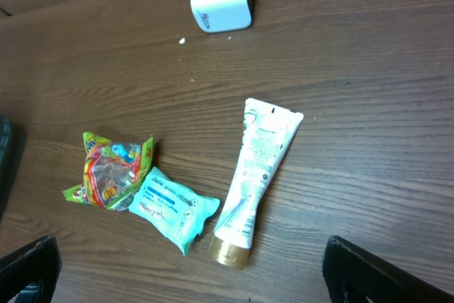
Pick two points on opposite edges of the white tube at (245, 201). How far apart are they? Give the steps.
Physical size ≈ 20.9 cm
Opposite edges: (226, 264), (275, 105)
Size in the image = √((275 - 226)² + (264 - 105)²) = 166 px
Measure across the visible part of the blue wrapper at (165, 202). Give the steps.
Physical size ≈ 10.8 cm
Opposite edges: (141, 186), (202, 228)
Size in the image = √((202 - 141)² + (228 - 186)²) = 74 px
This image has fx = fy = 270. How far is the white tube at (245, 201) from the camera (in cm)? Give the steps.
Distance from the camera = focal length · physical size / size in the image = 270 · 20.9 / 166 = 34.0 cm
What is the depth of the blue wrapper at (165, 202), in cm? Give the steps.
Distance from the camera = focal length · physical size / size in the image = 270 · 10.8 / 74 = 39.4 cm
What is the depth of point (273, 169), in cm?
32.6
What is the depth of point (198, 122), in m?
0.43
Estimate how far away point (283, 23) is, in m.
0.41
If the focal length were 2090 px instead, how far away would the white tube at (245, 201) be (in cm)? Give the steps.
Distance from the camera = focal length · physical size / size in the image = 2090 · 20.9 / 166 = 263.1 cm
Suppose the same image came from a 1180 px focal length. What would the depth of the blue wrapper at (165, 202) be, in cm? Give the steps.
Distance from the camera = focal length · physical size / size in the image = 1180 · 10.8 / 74 = 172.2 cm
